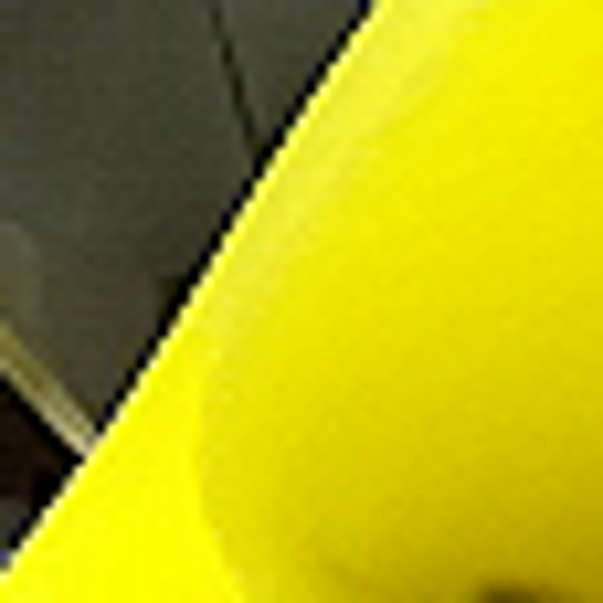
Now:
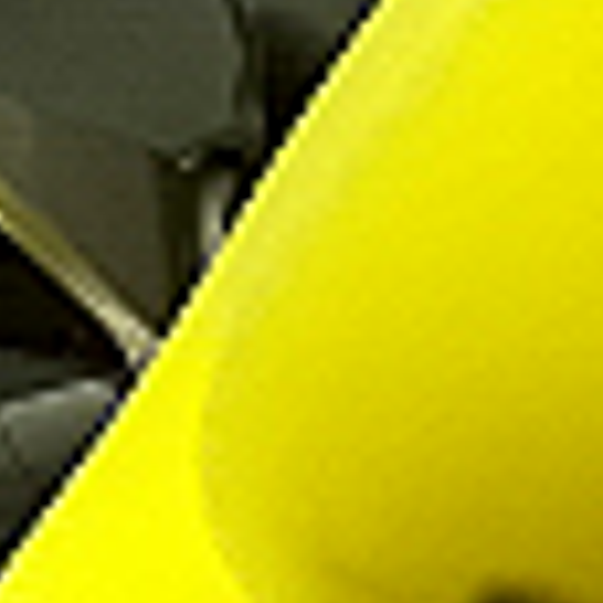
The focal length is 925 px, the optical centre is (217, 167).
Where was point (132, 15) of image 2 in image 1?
[141, 126]
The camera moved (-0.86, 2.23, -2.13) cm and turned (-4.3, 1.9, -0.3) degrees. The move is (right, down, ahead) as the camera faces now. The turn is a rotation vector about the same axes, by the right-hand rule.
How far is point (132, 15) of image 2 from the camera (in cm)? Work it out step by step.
Match in image 1: (141, 126)
Lens distortion: small
Without the rotation = (141, 126) rotated by (4.3, -1.9, 0.3) degrees = (110, 55)
Shift in y = 55 - 15 = 40 px
Pixels from centre = 55 - 167 = -112 px
Depth = (focal length * move down - pixels from centre * move ahead) / shift = (925 * 2.23 - (-112) * (-2.13)) / 40 = (2062.75 - 238.56) / 40 = 1824.19 / 40 = 45.6 cm
